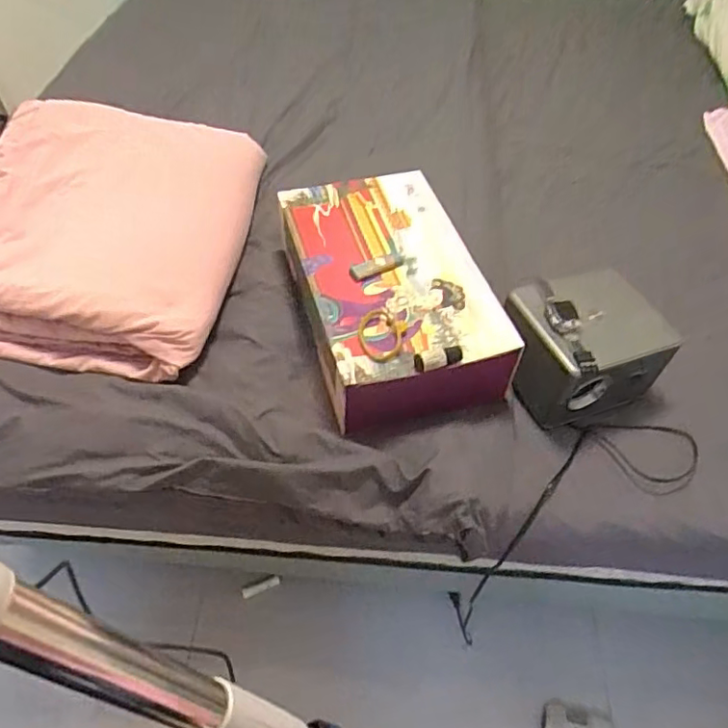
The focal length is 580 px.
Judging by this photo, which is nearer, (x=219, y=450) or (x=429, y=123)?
(x=219, y=450)

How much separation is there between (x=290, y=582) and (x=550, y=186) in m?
0.976

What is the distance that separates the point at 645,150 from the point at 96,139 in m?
1.145

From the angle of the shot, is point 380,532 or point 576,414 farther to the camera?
point 576,414

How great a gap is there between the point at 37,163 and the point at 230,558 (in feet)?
2.578

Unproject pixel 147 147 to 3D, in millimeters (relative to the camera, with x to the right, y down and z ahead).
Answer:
(-372, -372, 1005)

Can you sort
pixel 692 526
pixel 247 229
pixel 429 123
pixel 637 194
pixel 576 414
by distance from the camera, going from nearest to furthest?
1. pixel 692 526
2. pixel 576 414
3. pixel 247 229
4. pixel 637 194
5. pixel 429 123

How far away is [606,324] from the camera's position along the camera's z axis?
2.683 feet

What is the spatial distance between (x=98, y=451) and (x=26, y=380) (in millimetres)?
153

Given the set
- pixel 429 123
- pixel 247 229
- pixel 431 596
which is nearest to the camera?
pixel 247 229

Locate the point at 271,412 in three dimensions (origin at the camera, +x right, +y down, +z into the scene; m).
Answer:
(-0.123, 0.064, 0.774)

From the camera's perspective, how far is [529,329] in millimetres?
796

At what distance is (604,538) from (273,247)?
2.223 feet

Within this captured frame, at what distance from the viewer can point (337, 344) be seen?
29.37 inches

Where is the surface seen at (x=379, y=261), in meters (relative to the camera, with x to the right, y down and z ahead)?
(0.023, -0.146, 0.833)

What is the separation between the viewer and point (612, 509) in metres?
0.762

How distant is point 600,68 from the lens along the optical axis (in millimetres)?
1559

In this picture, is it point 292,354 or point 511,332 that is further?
point 292,354

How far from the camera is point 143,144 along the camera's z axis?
3.293ft

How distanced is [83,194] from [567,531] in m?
0.888

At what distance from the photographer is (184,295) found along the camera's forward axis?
84.1 cm

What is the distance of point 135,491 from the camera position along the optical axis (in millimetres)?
771

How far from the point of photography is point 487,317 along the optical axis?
0.783 m
